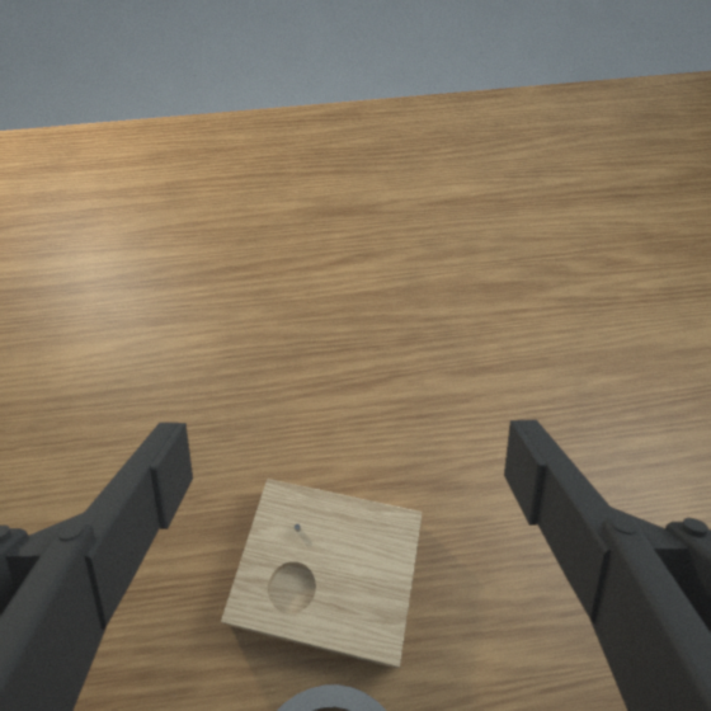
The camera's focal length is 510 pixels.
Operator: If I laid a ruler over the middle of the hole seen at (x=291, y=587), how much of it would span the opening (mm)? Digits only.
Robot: 34
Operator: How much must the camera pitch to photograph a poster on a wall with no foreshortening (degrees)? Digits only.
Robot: 57
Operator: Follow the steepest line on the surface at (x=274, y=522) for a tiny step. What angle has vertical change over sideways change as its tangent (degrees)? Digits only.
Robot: 0
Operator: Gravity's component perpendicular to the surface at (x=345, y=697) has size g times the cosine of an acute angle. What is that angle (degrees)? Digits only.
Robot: 0
